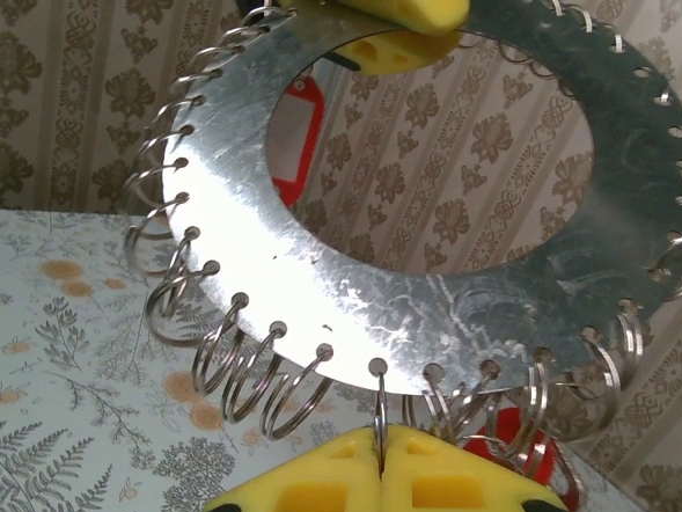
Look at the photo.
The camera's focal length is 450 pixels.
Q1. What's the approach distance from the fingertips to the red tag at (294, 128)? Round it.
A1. 8 centimetres.

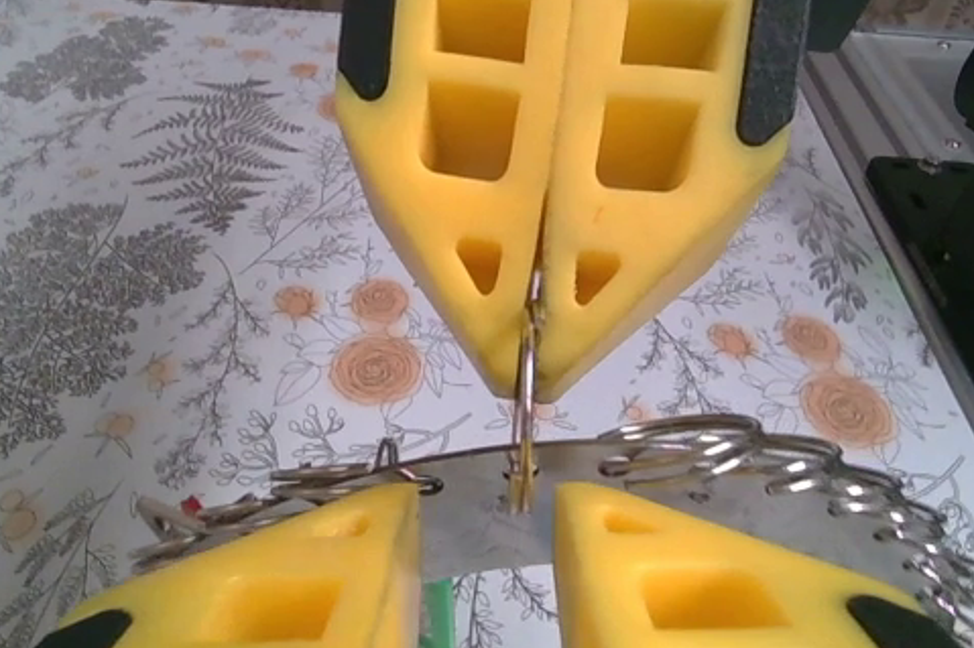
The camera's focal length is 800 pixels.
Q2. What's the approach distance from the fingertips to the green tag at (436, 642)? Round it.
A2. 10 centimetres.

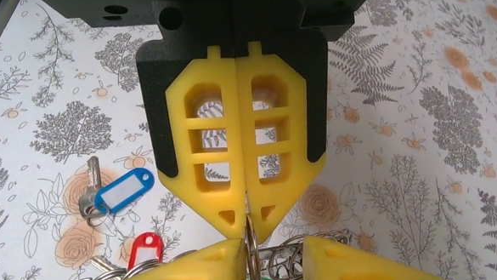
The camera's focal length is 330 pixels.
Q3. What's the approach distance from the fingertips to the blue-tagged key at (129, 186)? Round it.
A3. 16 centimetres.

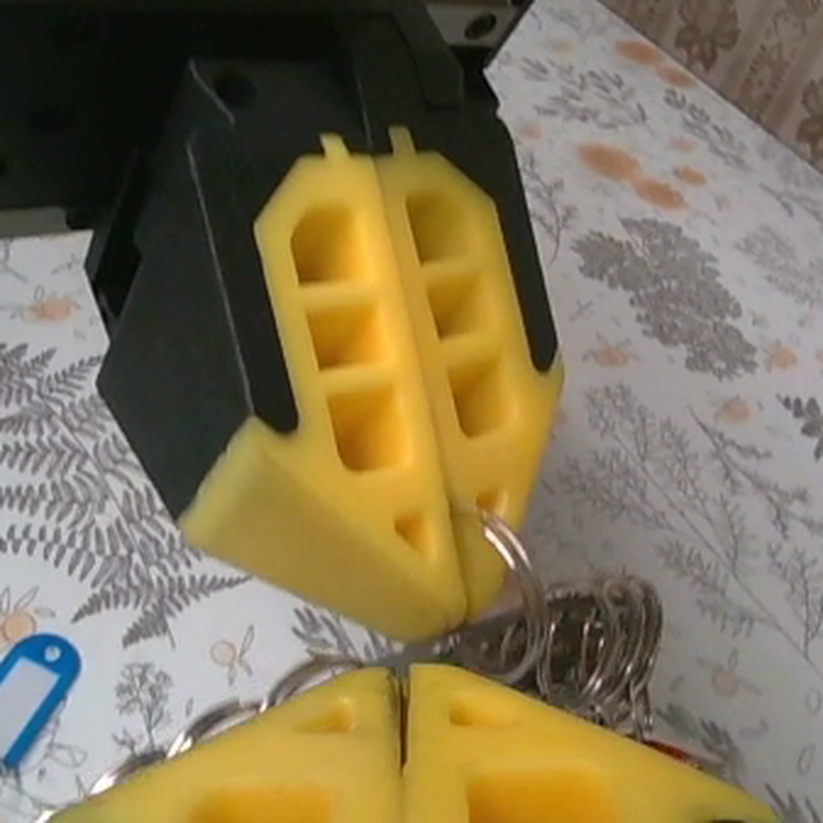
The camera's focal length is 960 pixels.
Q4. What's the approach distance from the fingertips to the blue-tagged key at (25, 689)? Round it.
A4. 15 centimetres.

